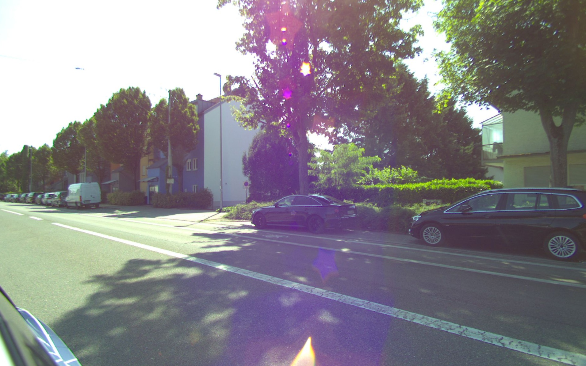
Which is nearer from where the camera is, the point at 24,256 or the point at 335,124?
the point at 24,256

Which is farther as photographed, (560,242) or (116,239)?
(116,239)

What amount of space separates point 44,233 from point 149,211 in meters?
15.6

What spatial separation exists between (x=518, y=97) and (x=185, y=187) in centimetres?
3005

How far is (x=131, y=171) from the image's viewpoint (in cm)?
3598

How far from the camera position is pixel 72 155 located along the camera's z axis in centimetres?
4717

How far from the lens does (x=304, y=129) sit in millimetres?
16053

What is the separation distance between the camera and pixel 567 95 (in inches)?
340

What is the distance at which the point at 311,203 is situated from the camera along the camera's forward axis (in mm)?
12932

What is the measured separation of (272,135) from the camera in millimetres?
19241

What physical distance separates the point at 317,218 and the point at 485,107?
7630mm

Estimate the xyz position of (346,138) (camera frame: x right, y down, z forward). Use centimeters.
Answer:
(612, -495, 3513)

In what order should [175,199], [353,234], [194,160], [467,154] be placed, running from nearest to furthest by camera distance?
[353,234], [175,199], [194,160], [467,154]

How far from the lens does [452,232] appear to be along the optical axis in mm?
8460

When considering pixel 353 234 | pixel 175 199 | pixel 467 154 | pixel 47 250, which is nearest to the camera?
pixel 47 250

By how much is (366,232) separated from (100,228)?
11.0 m

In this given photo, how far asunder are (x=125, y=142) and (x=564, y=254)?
35706 mm

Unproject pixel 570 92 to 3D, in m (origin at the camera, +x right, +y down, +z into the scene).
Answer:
(7.59, -2.40, 8.45)

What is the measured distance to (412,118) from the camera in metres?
36.1

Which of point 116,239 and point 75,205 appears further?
point 75,205

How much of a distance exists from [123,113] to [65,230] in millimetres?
24632

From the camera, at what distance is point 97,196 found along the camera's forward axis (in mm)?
31311

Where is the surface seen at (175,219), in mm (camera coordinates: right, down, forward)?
(-7146, 2176, 18562)
